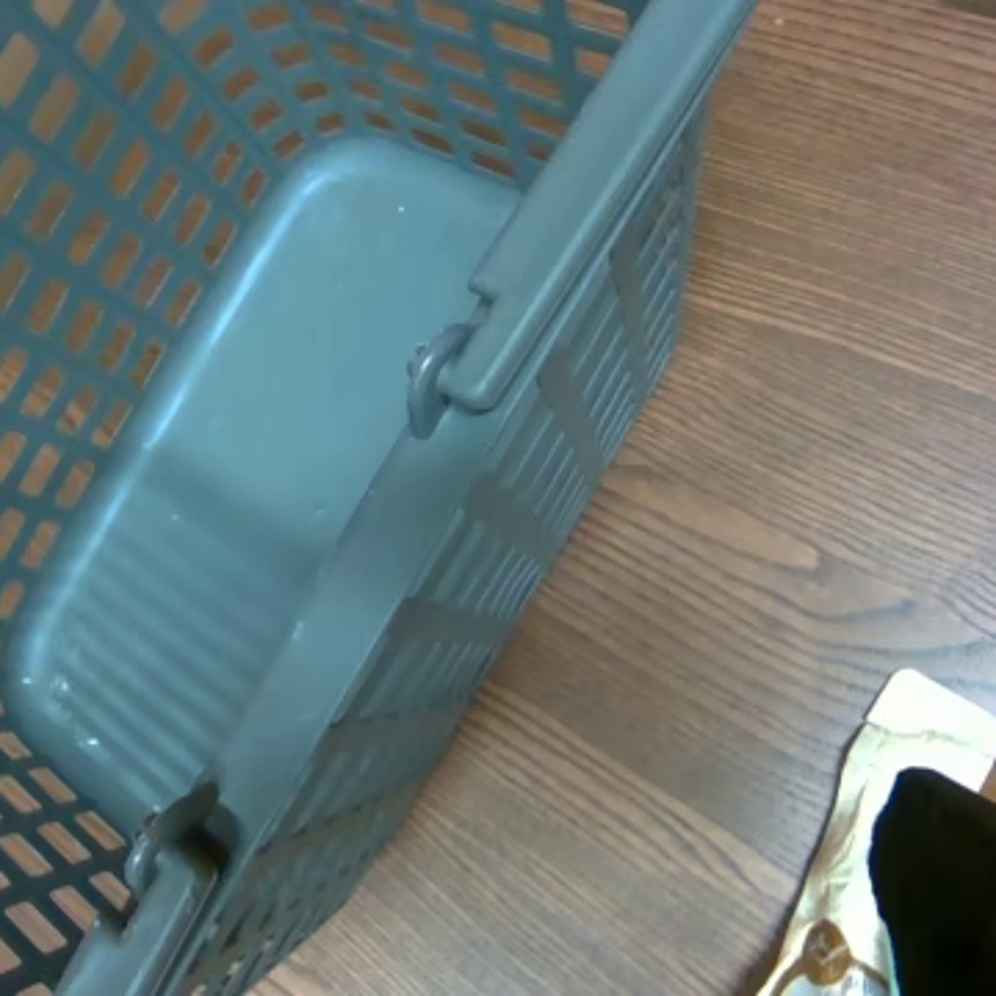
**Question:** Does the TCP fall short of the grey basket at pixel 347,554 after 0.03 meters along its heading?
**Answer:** yes

